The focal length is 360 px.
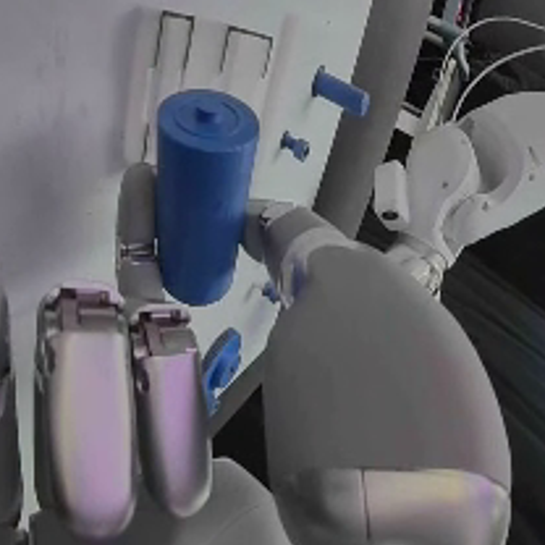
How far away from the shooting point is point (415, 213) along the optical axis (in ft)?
1.202

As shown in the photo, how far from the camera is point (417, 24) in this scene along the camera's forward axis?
53.0cm

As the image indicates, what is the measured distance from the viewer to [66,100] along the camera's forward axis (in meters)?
0.108

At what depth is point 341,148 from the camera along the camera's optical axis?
1.371ft

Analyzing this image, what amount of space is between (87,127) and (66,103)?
0.013 meters

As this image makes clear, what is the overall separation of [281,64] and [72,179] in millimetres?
151

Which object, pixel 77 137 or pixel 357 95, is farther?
pixel 357 95

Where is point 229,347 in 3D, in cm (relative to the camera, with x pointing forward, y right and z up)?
(33.0, -4.0, -5.7)

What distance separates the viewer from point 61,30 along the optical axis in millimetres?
94

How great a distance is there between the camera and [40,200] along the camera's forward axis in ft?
0.378

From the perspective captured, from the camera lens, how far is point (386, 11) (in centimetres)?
37.1

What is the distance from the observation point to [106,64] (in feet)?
0.382

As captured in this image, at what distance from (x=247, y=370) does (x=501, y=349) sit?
1.947 m

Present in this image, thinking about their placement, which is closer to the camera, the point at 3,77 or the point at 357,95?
the point at 3,77

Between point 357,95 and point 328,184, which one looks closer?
point 357,95

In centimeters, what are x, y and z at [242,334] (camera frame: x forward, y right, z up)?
(38.5, -3.2, -5.4)

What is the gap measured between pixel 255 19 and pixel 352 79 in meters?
0.208
